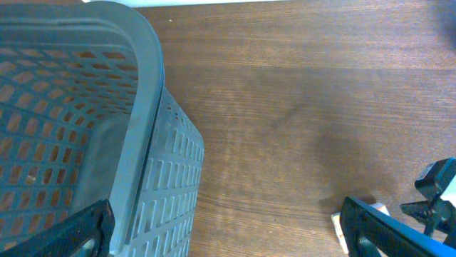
Please report the distance between the lens and the grey perforated plastic basket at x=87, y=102. -> 38.5 centimeters.
Which way is the grey perforated plastic basket from the gripper, left or right? -> Left.
